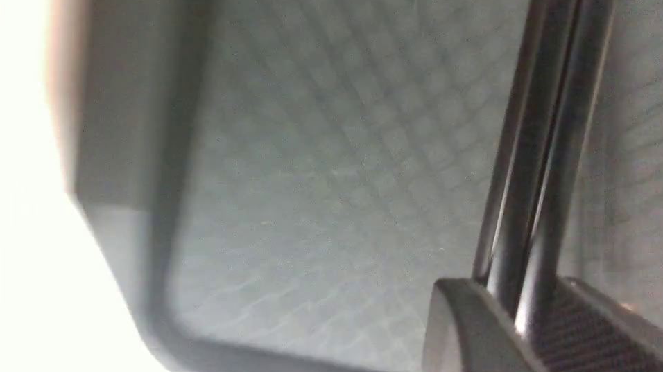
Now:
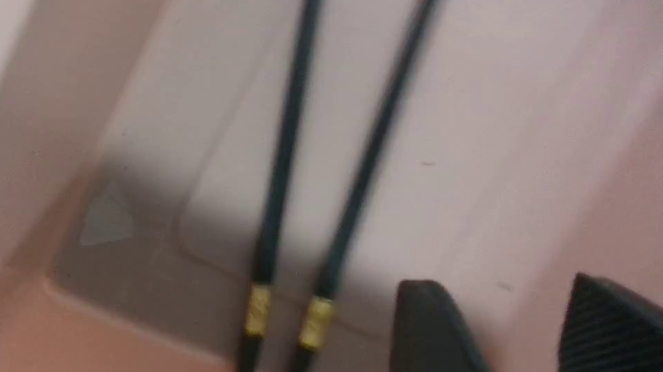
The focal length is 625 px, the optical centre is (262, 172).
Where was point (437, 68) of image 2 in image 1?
out of view
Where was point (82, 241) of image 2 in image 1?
out of view
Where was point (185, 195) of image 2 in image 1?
out of view
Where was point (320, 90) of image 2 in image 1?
out of view
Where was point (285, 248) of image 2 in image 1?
out of view
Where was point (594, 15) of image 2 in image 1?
out of view
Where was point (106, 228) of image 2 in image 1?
out of view
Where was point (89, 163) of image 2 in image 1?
out of view
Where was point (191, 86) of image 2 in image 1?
out of view
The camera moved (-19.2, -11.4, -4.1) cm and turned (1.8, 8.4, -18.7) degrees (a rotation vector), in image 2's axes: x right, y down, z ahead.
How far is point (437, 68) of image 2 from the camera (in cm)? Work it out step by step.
Match in image 1: out of view, so can't triangulate
Depth ~ 21.7 cm
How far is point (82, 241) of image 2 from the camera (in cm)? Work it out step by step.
Match in image 1: out of view, so can't triangulate
Depth ~ 21.3 cm
